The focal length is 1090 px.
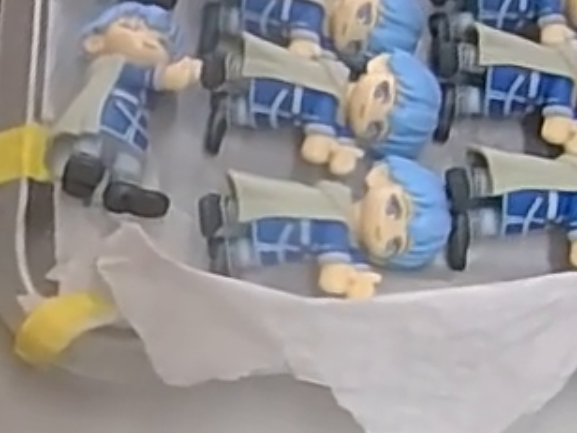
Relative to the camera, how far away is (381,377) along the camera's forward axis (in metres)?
0.228

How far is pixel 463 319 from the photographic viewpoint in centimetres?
22.8

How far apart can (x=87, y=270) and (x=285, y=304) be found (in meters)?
0.067

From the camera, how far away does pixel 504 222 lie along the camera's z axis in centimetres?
27.8

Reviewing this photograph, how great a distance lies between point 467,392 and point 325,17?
126mm

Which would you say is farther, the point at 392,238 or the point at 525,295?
the point at 392,238

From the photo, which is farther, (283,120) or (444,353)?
(283,120)

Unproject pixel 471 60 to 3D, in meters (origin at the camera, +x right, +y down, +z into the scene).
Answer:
(0.050, -0.043, 0.297)

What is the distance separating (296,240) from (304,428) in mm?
46

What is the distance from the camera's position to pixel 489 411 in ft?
0.732

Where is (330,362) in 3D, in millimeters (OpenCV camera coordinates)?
(9, 31, 229)

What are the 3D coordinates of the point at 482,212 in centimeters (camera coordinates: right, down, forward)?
(5.1, -0.1, 28.3)

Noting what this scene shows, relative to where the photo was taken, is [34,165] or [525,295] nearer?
[525,295]

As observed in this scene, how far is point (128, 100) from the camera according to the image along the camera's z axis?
0.951 ft

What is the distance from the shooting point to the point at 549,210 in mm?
275

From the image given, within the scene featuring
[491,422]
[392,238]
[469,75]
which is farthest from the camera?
[469,75]

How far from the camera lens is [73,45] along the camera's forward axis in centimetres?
31.3

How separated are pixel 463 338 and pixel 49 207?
12.1 centimetres

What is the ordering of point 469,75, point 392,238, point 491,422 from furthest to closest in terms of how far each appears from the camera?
point 469,75
point 392,238
point 491,422

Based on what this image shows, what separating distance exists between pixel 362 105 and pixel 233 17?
0.182 ft

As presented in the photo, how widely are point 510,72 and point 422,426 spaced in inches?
4.42

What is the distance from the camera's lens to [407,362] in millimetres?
228

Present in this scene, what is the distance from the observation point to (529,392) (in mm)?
224
